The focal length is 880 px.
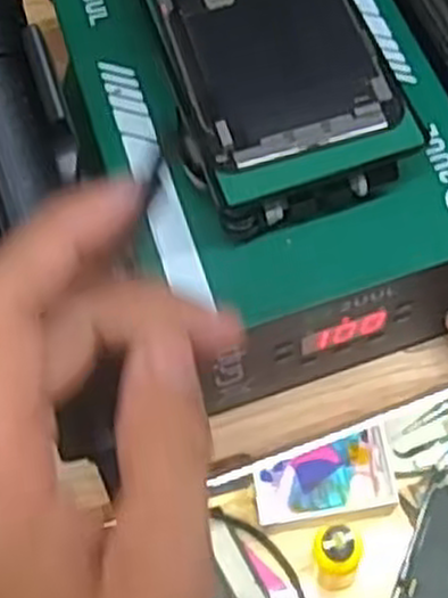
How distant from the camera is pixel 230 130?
1.035ft

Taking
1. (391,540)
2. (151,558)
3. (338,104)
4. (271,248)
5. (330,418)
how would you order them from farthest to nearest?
1. (391,540)
2. (330,418)
3. (271,248)
4. (338,104)
5. (151,558)

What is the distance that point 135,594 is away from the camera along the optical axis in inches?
7.48

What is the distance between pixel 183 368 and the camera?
21.6 centimetres

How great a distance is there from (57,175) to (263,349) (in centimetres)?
10.9

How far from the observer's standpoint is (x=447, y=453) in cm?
68.8

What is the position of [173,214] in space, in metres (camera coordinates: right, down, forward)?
(-0.020, -0.034, 0.354)

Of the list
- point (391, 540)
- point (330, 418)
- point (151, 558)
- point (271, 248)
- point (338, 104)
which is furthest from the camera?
point (391, 540)

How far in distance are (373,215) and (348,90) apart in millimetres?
58

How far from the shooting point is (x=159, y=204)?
0.357m

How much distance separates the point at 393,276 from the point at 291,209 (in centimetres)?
5.1

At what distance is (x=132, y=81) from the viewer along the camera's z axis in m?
0.385

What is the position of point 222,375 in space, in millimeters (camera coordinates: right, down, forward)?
(-1, 32, 370)

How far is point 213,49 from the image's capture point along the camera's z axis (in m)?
0.334

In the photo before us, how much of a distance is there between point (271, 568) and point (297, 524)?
1.47 inches

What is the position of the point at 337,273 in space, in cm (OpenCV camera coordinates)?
(4.6, -1.0, 35.2)

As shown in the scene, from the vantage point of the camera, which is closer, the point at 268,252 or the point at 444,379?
the point at 268,252

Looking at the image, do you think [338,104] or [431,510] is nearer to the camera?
[338,104]

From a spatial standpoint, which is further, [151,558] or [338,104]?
[338,104]

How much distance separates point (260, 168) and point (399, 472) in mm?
441

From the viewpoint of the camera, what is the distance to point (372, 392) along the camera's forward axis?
41.2 cm

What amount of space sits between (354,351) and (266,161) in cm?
11.5

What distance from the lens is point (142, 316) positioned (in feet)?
0.717
